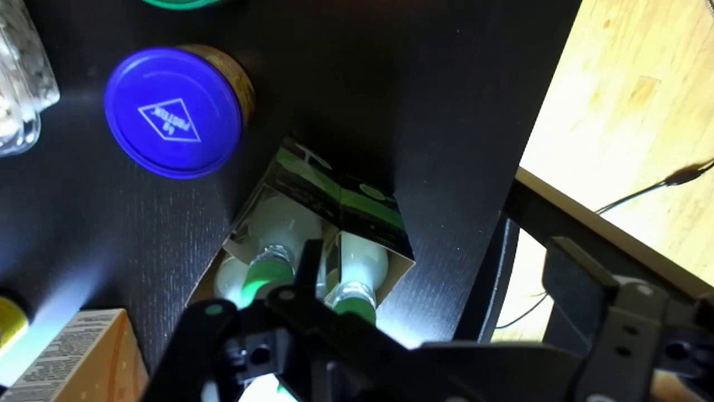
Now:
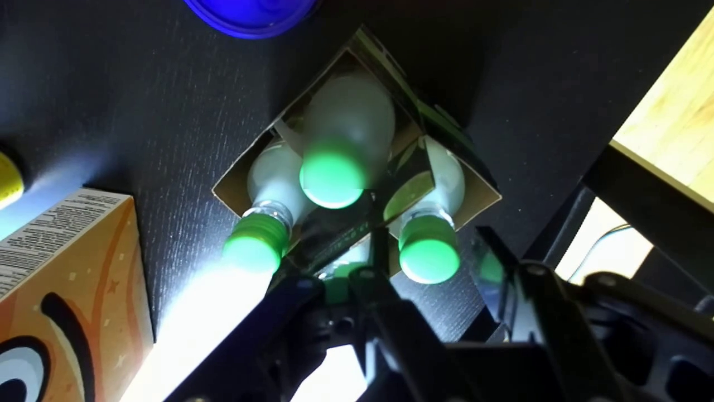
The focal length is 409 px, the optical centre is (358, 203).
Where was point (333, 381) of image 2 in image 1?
out of view
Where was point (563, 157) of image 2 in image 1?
[479, 199]
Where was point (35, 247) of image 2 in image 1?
[48, 377]
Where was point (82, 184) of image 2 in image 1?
[79, 308]
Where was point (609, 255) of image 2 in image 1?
hidden
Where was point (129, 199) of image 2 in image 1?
[122, 312]
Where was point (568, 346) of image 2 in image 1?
on the gripper
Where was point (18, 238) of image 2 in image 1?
[32, 373]
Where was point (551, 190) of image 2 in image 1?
[479, 227]
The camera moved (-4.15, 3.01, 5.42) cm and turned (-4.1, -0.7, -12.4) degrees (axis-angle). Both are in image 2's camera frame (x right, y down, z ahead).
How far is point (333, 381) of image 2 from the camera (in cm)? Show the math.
Same point in image 1: out of view, so can't triangulate
Depth by eye: about 46.1 cm
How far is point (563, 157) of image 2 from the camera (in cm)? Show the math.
Same point in image 1: (479, 199)
Lens distortion: small
Without the rotation = (479, 199) rotated by (4.1, 0.7, 12.4) degrees = (486, 197)
Shift in x = 486 - 563 = -77 px
Pixels from centre = 486 - 358 = 128 px
Depth = (focal length * move right - pixels from centre * move ahead) / shift = (409 * (-4.15) - 128 * 5.42) / (-77) = (-1697.35 - 693.76) / (-77) = -2391.11 / (-77) = 31.1 cm
